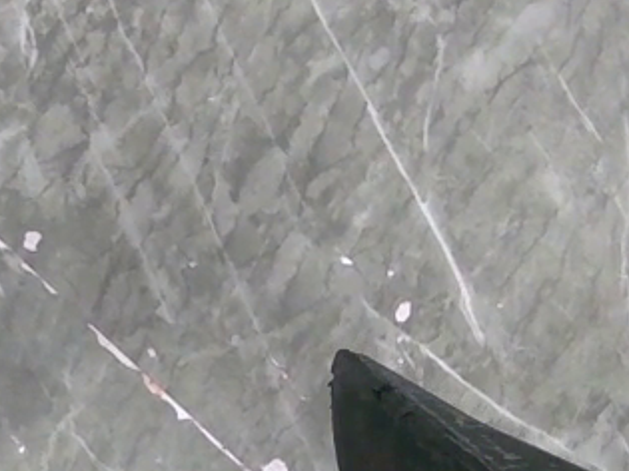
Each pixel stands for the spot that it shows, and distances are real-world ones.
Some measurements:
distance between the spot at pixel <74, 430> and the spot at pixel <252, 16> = 0.172 m
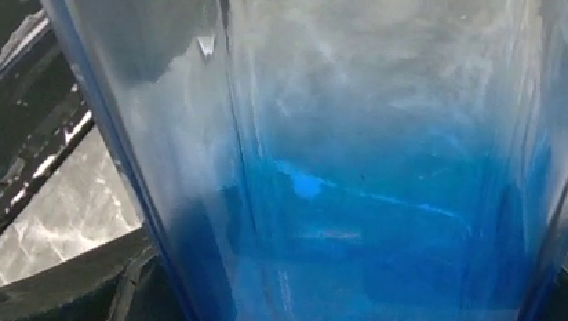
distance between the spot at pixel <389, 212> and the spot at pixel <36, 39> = 0.352 m
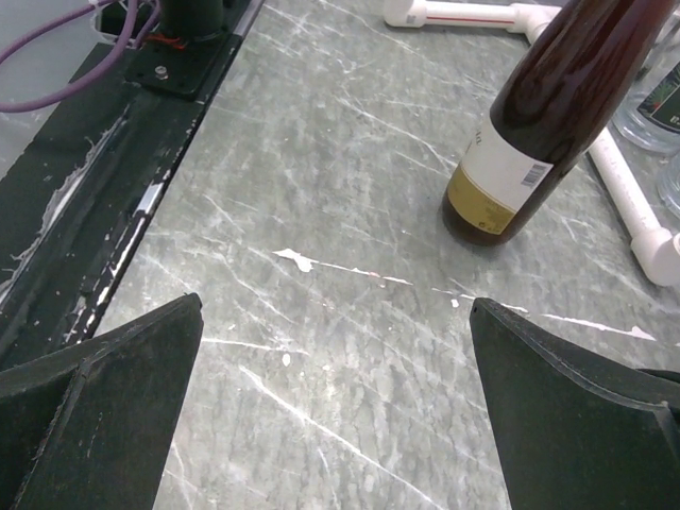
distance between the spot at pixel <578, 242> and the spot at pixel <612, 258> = 0.034 m
